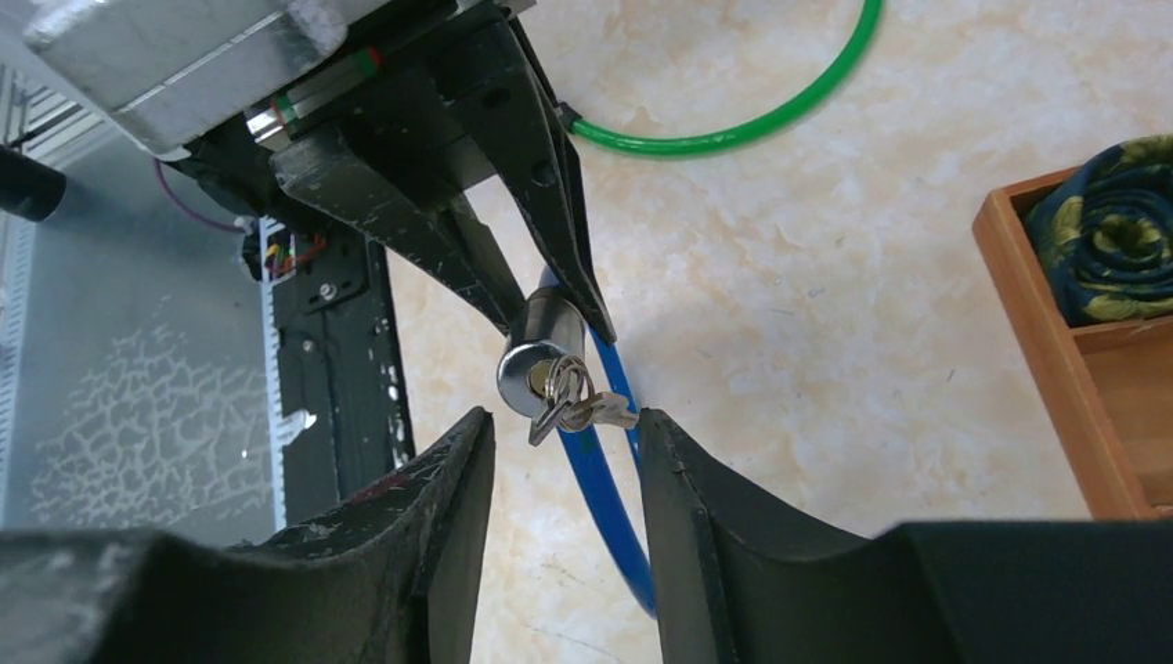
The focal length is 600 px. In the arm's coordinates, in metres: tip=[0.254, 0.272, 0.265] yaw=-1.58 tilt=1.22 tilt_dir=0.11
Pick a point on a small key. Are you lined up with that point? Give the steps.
Small key: at (601, 408)
Spot straight below the gripper: (595, 432)
Offset right in the image ≈ 0.002 m
Offset up in the image ≈ 0.007 m
Image right, in the arm's axes = (cos(yaw), sin(yaw)) = (cos(-1.58), sin(-1.58)) = (-0.009, -1.000)
Image up, in the arm's axes = (-sin(yaw), cos(yaw)) = (1.000, -0.009)
Move = offset right × image right + offset up × image up = 0.002 × (-0.009, -1.000) + 0.007 × (1.000, -0.009) = (0.007, -0.002) m
New position = tip + move = (0.254, 0.272) + (0.007, -0.002) = (0.261, 0.270) m
Length of the move = √(0.007² + (-0.002)²) = 0.007 m
Lined up (within 0.02 m)? 0.007 < 0.02, so yes
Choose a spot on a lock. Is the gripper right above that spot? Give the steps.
Lock: at (548, 331)
Spot straight below the gripper: (595, 432)
Offset right in the image ≈ -0.010 m
Offset up in the image ≈ 0.028 m
Image right, in the arm's axes = (cos(yaw), sin(yaw)) = (cos(-1.58), sin(-1.58)) = (-0.009, -1.000)
Image up, in the arm's axes = (-sin(yaw), cos(yaw)) = (1.000, -0.009)
Move = offset right × image right + offset up × image up = -0.010 × (-0.009, -1.000) + 0.028 × (1.000, -0.009) = (0.028, 0.010) m
New position = tip + move = (0.254, 0.272) + (0.028, 0.010) = (0.282, 0.282) m
Length of the move = √(0.028² + 0.010²) = 0.030 m
Lined up (within 0.02 m)? 0.030 ≥ 0.02, so no
